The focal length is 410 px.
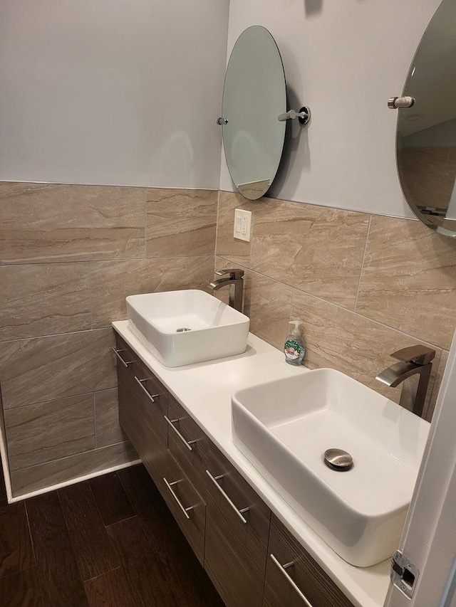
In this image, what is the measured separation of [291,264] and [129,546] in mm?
1328

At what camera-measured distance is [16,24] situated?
1412 mm

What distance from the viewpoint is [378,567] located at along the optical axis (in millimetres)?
801

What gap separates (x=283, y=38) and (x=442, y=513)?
1.56 metres

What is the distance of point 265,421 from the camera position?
120 cm

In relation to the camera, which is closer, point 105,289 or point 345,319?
point 345,319

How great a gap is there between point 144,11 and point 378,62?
982mm

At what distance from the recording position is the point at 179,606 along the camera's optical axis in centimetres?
148

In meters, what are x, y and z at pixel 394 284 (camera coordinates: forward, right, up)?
(1.18, 0.48, 0.05)

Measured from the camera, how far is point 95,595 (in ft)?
4.92

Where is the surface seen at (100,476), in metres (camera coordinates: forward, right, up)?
(2.07, -0.64, -0.87)

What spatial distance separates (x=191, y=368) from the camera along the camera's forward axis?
1494 mm

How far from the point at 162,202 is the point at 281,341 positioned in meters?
0.81

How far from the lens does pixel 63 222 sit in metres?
1.65

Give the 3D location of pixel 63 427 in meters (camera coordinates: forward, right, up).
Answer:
(1.91, -0.76, -0.57)

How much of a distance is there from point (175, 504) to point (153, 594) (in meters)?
0.36

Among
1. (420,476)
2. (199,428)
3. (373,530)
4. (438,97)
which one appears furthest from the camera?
(199,428)

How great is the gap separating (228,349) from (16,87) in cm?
121

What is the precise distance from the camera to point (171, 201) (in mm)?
1861

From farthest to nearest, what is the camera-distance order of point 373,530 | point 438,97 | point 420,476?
point 438,97
point 373,530
point 420,476

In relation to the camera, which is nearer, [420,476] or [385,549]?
[420,476]

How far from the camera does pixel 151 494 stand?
6.51 feet
